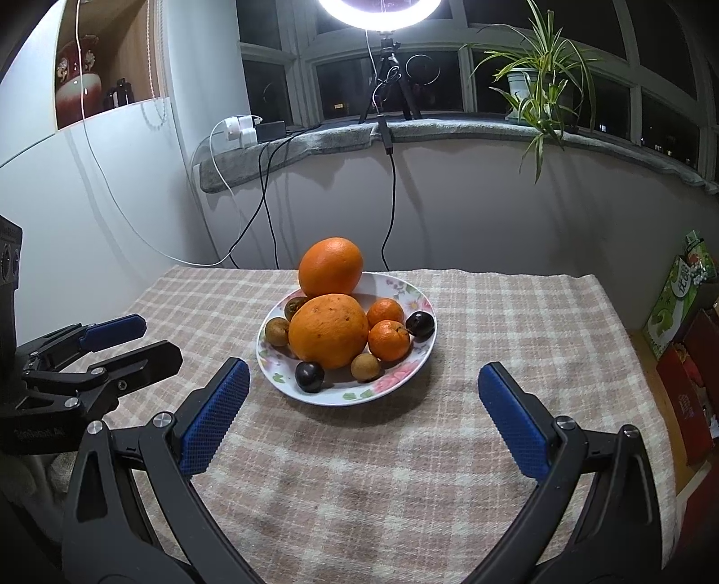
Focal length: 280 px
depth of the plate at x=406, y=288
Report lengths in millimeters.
The depth is 300 mm.
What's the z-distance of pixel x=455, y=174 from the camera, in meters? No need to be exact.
Estimated at 0.42 m.
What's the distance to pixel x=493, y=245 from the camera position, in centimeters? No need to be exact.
Roughly 47 cm from the viewpoint.
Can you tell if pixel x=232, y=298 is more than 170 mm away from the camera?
yes
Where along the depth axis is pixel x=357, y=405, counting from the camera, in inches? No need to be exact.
9 in or so.
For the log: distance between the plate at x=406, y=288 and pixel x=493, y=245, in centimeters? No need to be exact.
Straight line: 27 cm.
